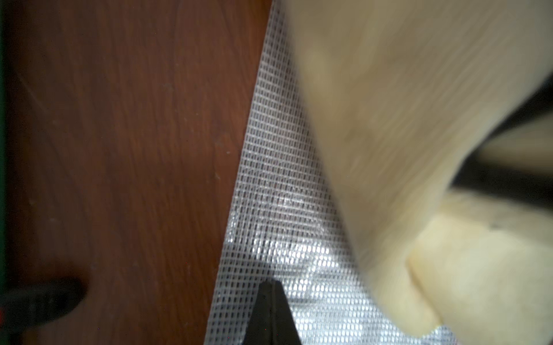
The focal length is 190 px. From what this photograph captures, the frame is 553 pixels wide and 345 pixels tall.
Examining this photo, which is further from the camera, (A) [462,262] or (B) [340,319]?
(B) [340,319]

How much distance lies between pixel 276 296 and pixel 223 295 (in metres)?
0.030

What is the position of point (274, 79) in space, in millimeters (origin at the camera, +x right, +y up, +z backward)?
(0, 42, -91)

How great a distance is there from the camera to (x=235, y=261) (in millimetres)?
93

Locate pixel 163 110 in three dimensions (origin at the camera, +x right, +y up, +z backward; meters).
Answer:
(-0.045, 0.025, -0.080)

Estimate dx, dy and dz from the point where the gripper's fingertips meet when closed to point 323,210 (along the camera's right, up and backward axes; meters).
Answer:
(0.027, 0.032, -0.009)

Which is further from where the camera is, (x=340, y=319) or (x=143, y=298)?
(x=340, y=319)

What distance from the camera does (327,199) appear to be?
10.4 cm

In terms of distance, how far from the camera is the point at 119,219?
7.8 centimetres

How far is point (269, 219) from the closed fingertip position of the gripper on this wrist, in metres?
0.029

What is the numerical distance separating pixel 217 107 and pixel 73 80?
0.166ft

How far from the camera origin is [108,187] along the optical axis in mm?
76

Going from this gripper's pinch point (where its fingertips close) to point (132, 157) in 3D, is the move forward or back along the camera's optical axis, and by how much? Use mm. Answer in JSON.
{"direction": "back", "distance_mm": 18}

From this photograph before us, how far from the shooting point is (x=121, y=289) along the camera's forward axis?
80 millimetres

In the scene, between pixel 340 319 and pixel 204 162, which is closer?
pixel 204 162

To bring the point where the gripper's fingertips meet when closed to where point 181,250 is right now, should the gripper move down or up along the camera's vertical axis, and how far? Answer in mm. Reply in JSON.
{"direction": "up", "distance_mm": 19}

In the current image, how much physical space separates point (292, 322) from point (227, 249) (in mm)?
40

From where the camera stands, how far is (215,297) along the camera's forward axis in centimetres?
9.1

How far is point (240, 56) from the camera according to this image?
0.086 meters

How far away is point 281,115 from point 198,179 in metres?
0.048

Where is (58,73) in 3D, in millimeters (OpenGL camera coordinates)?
(-77, 34, -69)

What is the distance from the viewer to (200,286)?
0.089m

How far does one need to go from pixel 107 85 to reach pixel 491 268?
0.162 meters

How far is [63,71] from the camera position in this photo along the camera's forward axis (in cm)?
6.9

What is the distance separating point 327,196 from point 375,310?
7.5 centimetres
